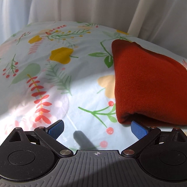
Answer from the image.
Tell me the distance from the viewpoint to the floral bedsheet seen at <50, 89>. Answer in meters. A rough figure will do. Somewhere near 0.22 m.
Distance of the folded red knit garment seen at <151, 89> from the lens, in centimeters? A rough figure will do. 17 cm.
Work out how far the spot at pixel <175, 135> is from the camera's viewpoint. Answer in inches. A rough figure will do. Looks like 3 in.
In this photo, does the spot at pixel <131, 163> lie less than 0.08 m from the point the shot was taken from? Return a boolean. True
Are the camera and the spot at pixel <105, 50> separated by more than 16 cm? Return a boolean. True
